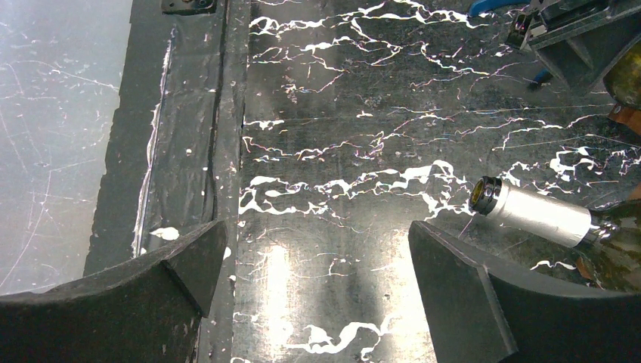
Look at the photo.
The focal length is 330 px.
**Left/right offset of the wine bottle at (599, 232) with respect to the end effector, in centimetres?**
right by 18.2

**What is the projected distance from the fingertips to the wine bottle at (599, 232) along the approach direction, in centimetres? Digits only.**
2.7

